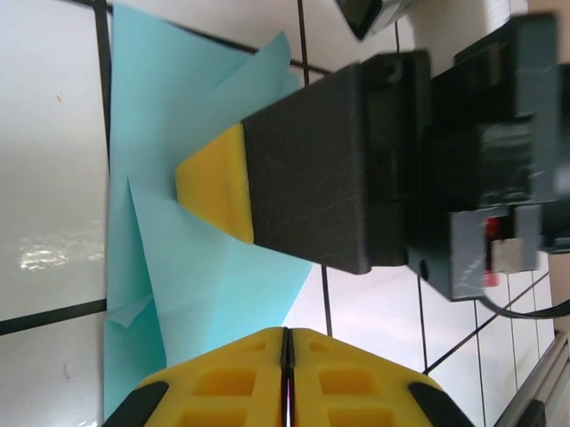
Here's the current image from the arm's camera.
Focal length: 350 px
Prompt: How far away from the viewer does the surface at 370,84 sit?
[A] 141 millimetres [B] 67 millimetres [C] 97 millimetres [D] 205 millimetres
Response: C

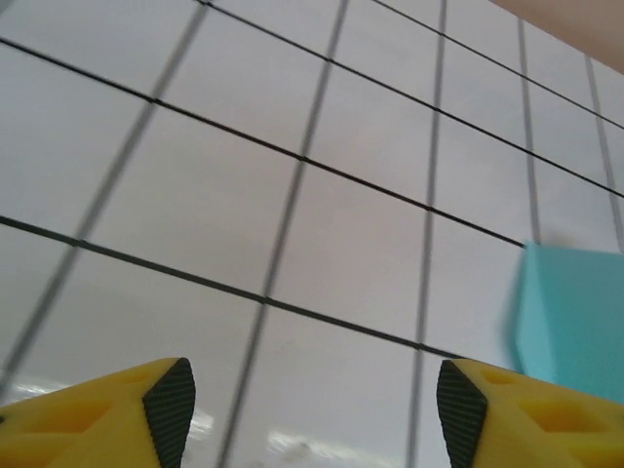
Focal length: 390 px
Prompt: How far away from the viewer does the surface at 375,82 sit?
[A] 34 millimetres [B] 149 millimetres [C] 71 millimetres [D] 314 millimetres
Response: D

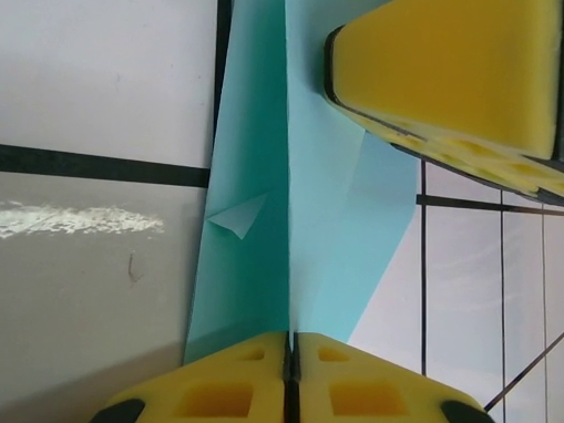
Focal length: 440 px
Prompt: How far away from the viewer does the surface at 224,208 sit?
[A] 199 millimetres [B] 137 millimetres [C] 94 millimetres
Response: C

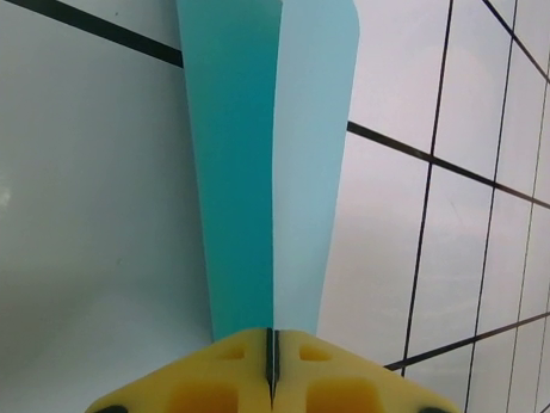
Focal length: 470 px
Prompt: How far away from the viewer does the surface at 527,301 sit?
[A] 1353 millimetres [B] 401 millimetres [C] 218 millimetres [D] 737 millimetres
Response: B

